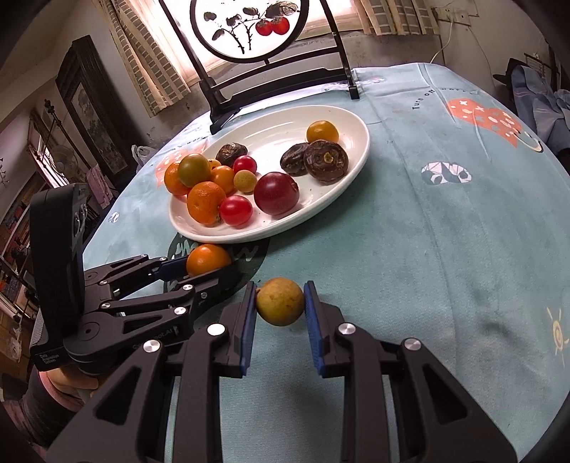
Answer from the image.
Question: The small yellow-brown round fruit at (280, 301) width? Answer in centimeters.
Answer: 2.5 cm.

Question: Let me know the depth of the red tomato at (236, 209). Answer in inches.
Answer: 7.8 in.

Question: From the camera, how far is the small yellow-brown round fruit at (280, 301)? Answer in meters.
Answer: 0.104 m.

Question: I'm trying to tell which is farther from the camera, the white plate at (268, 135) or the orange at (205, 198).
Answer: The white plate.

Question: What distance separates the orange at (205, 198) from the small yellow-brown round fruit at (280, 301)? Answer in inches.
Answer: 5.7 in.

